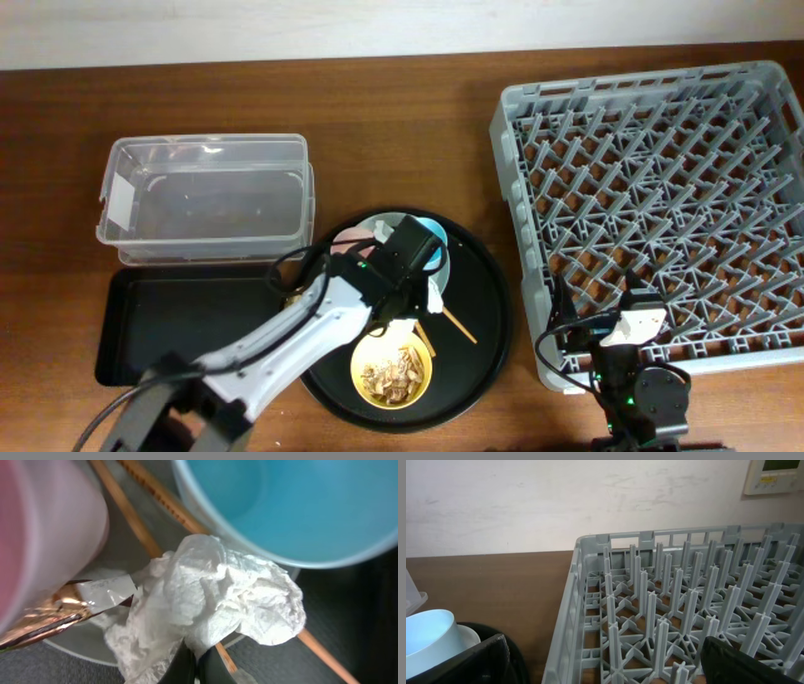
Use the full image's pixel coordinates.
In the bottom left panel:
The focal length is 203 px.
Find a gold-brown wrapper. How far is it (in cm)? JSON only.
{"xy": [43, 615], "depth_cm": 8.9}
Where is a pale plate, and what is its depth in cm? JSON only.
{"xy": [74, 646], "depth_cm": 13.7}
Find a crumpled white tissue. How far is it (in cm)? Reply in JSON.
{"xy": [211, 597], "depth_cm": 9.0}
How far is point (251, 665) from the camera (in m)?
0.165
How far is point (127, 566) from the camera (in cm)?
13.3
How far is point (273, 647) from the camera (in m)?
0.164
